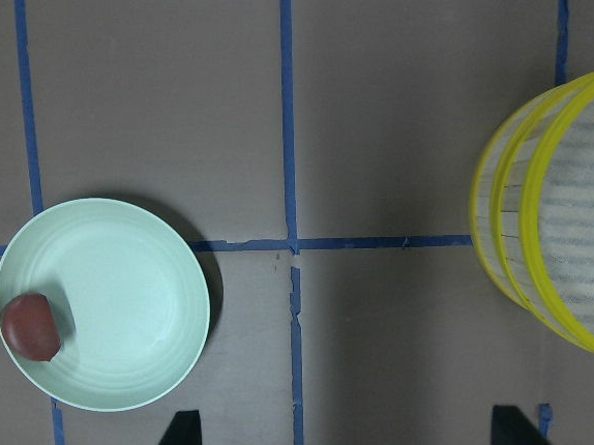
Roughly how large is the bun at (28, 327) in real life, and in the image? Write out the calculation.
Real size: about 6.3 cm
Opposite edges: (18, 295), (39, 361)
Size in the image = sqrt((39 - 18)^2 + (361 - 295)^2) = 69 px
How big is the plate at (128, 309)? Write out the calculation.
Real size: about 20.0 cm
Opposite edges: (23, 226), (179, 382)
Size in the image = sqrt((179 - 23)^2 + (382 - 226)^2) = 221 px
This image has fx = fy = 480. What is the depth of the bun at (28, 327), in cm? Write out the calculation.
Depth = focal length * real size / size in the image = 480 * 6.3 / 69 = 43.8 cm
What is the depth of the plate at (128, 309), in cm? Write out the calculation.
Depth = focal length * real size / size in the image = 480 * 20.0 / 221 = 43.4 cm
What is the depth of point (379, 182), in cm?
44.8
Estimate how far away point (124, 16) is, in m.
0.43
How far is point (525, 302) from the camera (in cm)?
40.0
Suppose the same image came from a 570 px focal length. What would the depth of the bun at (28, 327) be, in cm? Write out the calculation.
Depth = focal length * real size / size in the image = 570 * 6.3 / 69 = 52.0 cm
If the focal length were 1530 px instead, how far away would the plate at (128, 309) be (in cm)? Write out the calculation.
Depth = focal length * real size / size in the image = 1530 * 20.0 / 221 = 138.5 cm
